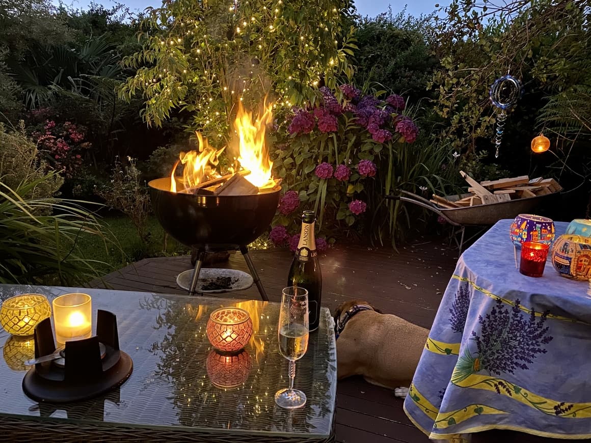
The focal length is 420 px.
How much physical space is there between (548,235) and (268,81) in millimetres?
2654

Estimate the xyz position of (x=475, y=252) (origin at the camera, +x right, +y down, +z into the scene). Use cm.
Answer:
(69, 12, 161)

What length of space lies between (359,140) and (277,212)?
1097 millimetres

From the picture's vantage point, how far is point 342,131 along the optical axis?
13.4 ft

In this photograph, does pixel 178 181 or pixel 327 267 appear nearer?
pixel 178 181

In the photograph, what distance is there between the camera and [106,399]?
1.04 meters

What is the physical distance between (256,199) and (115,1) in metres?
6.59

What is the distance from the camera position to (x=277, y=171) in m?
4.16

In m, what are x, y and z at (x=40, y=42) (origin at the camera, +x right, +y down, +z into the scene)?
(-3.61, -2.53, 5.96)

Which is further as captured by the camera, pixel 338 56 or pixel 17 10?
pixel 17 10

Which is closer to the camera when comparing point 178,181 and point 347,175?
point 178,181

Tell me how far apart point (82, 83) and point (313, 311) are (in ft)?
22.4

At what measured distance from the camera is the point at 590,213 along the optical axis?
246cm

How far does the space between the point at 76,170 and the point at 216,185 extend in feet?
13.4

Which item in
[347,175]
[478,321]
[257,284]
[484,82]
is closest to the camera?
[478,321]

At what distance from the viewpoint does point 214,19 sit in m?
3.48

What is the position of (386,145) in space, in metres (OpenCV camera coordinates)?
(0.89, -0.74, 4.12)

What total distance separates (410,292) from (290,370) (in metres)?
2.24

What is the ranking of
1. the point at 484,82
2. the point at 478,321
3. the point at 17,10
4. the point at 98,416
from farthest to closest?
the point at 17,10 > the point at 484,82 > the point at 478,321 > the point at 98,416

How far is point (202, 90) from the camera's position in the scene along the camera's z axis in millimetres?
3791

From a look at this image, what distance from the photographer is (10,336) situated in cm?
132

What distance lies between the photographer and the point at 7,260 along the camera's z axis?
2172mm

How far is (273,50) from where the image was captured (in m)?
3.78
